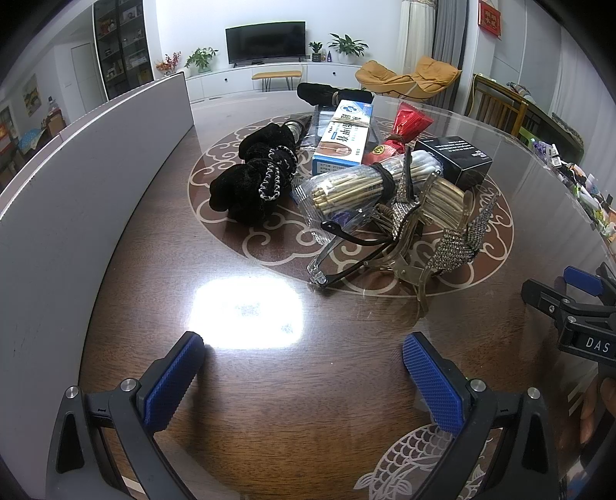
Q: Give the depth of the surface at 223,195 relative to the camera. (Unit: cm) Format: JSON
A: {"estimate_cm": 15.0}
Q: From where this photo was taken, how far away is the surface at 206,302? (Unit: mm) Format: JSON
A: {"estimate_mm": 134}
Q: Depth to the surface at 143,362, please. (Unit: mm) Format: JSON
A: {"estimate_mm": 108}
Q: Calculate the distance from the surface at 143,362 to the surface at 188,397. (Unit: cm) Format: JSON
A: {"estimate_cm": 3.7}
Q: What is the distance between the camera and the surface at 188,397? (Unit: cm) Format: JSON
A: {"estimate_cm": 10.0}
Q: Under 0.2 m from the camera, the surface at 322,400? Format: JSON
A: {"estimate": true}
